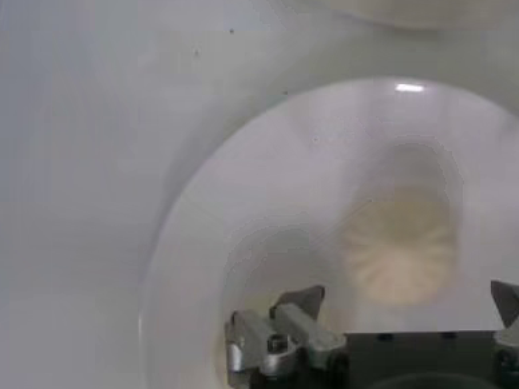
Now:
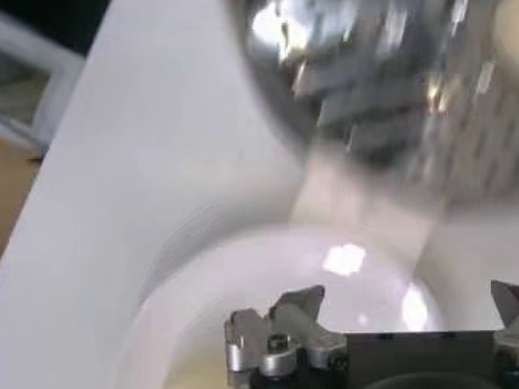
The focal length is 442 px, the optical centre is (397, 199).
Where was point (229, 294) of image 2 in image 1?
[269, 201]
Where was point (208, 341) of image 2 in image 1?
[260, 273]
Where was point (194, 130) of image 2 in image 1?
[162, 12]
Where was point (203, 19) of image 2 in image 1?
out of view
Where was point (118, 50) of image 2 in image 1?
out of view
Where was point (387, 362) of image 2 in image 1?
on the gripper
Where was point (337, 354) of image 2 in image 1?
on the gripper
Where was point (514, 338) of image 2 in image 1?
on the gripper
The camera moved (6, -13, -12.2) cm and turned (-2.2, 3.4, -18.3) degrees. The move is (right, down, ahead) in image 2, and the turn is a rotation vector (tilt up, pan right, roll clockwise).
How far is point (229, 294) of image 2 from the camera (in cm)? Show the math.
Match in image 1: (269, 201)
Lens distortion: small
Corrected for the turn = (269, 201) rotated by (2.2, -3.4, 18.3) degrees = (249, 139)
Shift in y = 139 − 294 = -155 px
Pixels from centre = 139 − 199 = -60 px
Depth = (focal length × move down − pixels from centre × move ahead) ÷ shift = (442 × (-13) − (-60) × (-12.2)) ÷ (-155) = (-5746 − 732) ÷ (-155) = -6478 ÷ (-155) = 41.8 cm
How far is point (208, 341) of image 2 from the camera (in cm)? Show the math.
Match in image 1: (260, 273)
Lens distortion: small
Corrected for the turn = (260, 273) rotated by (2.2, -3.4, 18.3) degrees = (218, 206)
Shift in y = 206 − 341 = -135 px
Pixels from centre = 206 − 199 = 7 px
Depth = (focal length × move down − pixels from centre × move ahead) ÷ shift = (442 × (-13) − 7 × (-12.2)) ÷ (-135) = (-5746 − (-85.4)) ÷ (-135) = -5660.6 ÷ (-135) = 41.9 cm
